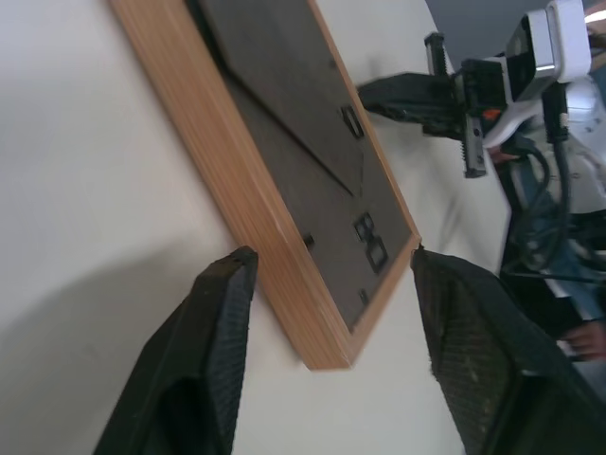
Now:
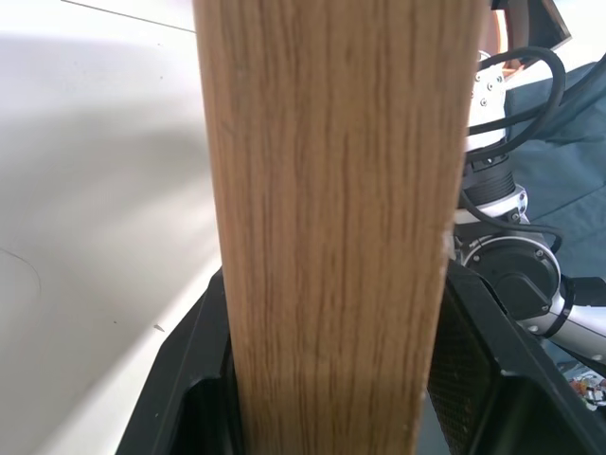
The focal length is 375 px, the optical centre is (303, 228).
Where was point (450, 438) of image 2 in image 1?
on the gripper
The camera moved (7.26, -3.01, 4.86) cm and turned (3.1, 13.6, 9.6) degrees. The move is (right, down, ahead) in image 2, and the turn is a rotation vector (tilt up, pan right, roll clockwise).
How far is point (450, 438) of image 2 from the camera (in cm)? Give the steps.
In image 1: it moves with the camera, so can't triangulate
Depth: about 7.0 cm
